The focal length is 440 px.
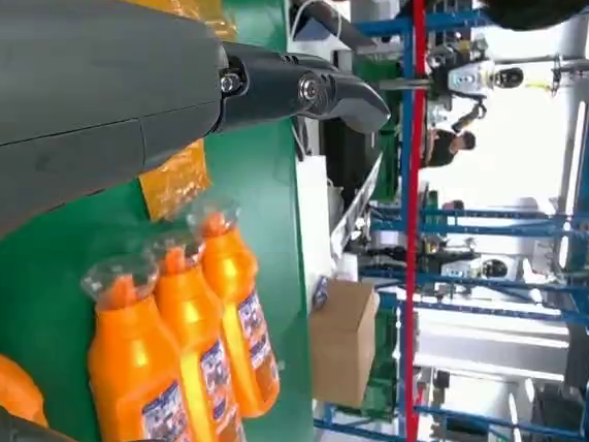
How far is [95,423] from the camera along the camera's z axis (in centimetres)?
38.6

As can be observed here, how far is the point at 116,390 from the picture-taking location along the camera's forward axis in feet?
1.159

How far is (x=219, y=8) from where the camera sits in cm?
56.8

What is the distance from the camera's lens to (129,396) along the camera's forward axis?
35.5 cm

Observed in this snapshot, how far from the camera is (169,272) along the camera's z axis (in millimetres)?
423

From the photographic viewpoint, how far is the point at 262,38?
703 millimetres

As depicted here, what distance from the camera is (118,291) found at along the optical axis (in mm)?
358
